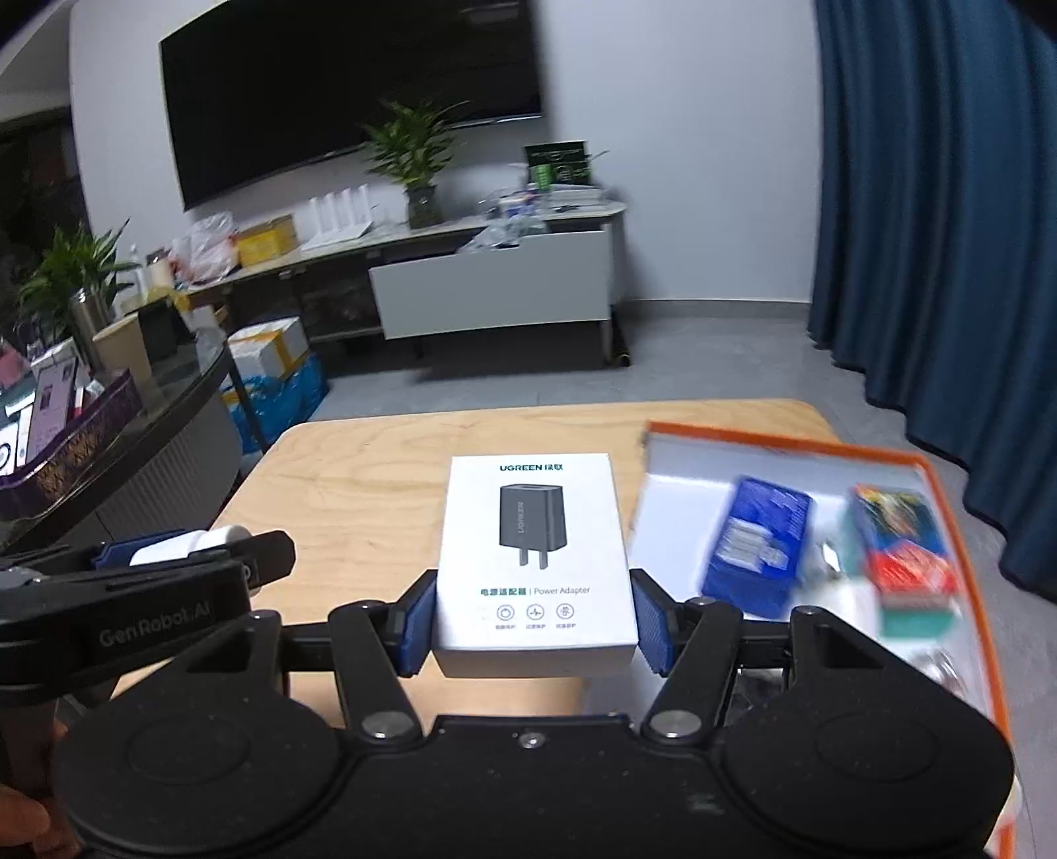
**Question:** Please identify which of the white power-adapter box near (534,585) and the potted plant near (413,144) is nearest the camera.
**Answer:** The nearer one is the white power-adapter box.

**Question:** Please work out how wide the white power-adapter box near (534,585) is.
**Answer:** I'd put it at 4.8 cm.

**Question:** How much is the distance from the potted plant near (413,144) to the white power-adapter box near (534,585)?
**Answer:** Straight line: 139.5 cm.

